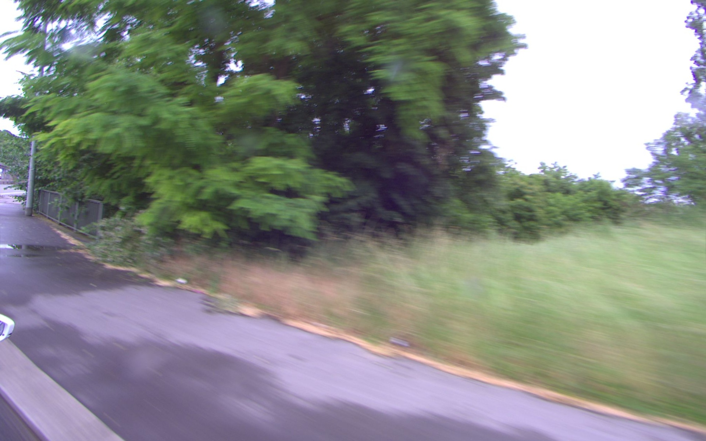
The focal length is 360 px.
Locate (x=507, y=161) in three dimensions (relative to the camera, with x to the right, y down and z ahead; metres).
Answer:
(3.65, -1.57, 8.63)

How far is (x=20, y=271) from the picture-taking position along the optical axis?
5829mm

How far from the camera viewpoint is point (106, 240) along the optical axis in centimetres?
747

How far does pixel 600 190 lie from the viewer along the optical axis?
58.0ft

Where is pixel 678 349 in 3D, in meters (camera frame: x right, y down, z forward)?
(3.11, 1.10, 3.48)

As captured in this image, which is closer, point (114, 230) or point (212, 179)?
point (212, 179)

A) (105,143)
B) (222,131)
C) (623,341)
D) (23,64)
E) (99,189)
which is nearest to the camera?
(623,341)

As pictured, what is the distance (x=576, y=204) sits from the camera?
1612 centimetres

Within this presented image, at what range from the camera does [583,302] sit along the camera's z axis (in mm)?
4583

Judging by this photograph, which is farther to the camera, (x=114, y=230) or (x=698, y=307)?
(x=114, y=230)

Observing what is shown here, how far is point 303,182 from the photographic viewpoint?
637 centimetres

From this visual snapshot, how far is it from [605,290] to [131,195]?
9.44m

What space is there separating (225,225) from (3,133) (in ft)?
43.9

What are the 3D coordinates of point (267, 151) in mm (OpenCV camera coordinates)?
(-1687, -1458, 7012)

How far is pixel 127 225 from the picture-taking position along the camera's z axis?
285 inches

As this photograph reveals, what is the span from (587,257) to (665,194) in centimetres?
876

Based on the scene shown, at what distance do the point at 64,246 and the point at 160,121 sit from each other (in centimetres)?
575

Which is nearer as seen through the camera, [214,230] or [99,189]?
[214,230]

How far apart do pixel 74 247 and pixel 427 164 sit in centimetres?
834

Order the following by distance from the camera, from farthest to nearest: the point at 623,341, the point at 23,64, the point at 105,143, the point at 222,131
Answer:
the point at 222,131
the point at 23,64
the point at 105,143
the point at 623,341

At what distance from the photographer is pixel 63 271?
6088mm

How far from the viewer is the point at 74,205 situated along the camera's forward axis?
10.4m

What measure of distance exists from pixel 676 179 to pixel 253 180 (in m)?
14.8
